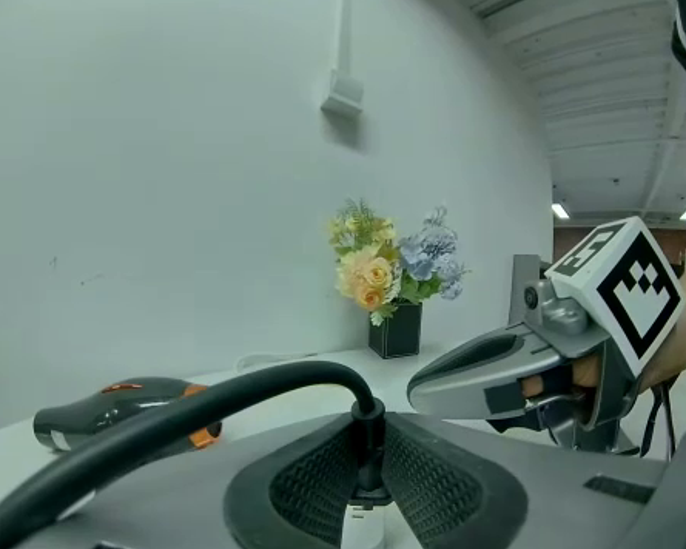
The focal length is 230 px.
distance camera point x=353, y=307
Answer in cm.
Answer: 56.1 cm
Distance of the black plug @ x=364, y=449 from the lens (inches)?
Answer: 3.6 in
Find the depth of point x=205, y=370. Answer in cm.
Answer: 40.0 cm
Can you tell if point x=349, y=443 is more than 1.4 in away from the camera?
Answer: Yes
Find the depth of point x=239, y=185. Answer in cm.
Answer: 42.8 cm
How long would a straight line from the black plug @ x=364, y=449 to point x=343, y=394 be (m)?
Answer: 0.269 m
